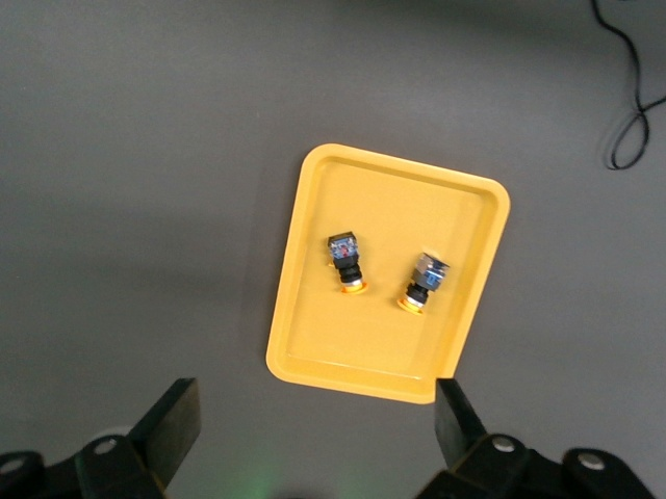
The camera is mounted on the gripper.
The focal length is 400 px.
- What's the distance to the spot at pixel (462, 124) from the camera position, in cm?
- 50.1 centimetres
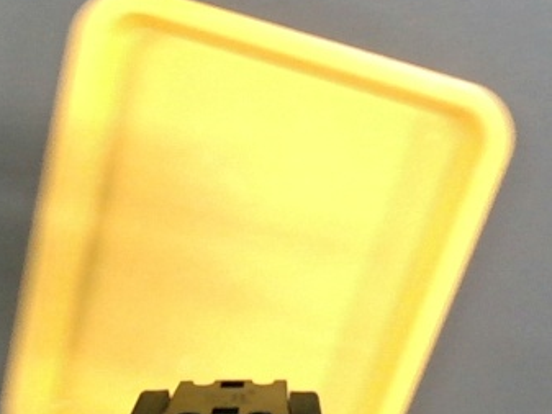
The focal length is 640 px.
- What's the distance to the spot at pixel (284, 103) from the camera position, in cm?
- 40.3 centimetres
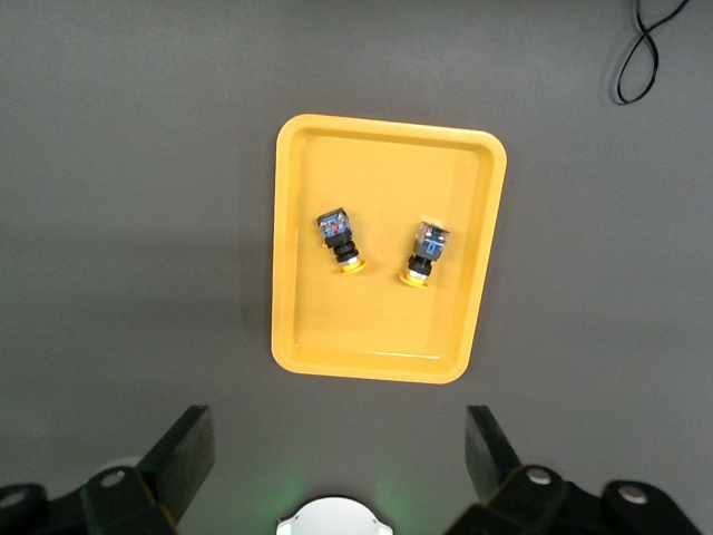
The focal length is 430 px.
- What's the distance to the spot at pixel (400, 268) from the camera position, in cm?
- 56.6 centimetres
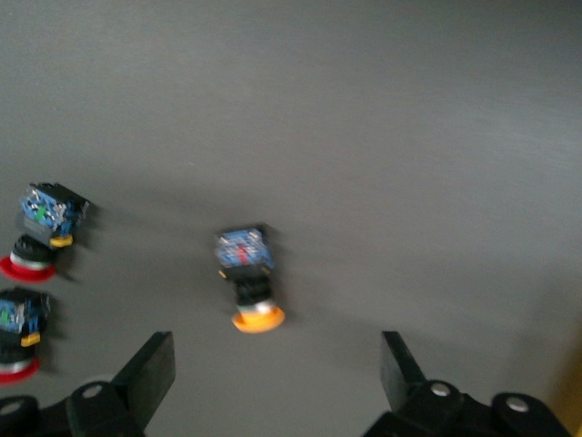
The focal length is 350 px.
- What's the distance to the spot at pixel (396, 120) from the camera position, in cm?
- 26.0 centimetres
